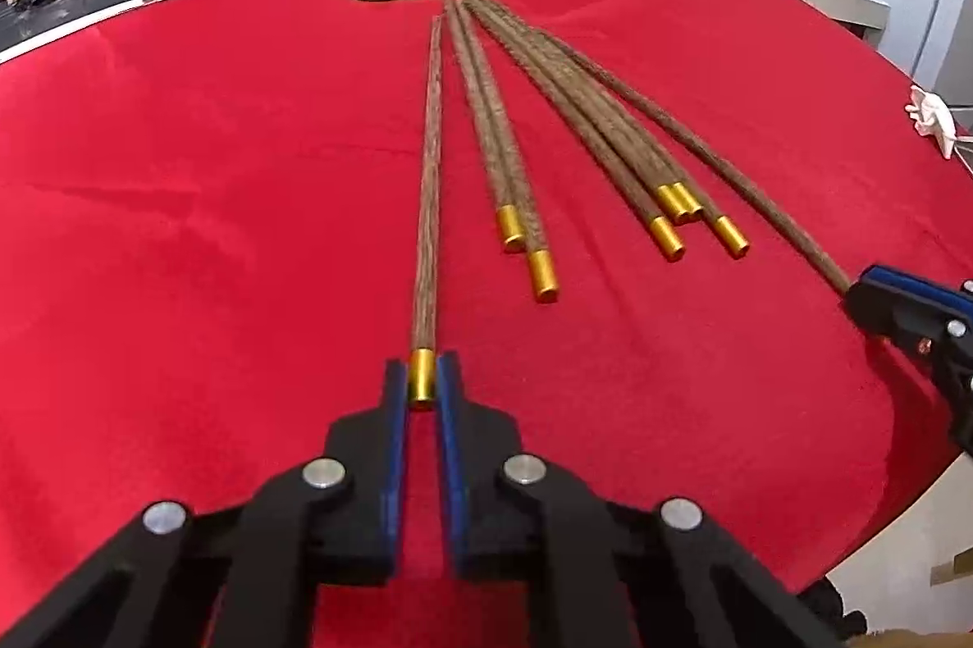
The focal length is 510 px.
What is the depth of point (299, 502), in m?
0.070
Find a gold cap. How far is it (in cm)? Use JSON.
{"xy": [541, 261], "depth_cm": 15.5}
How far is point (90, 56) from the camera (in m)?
0.322
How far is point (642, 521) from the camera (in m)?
0.069
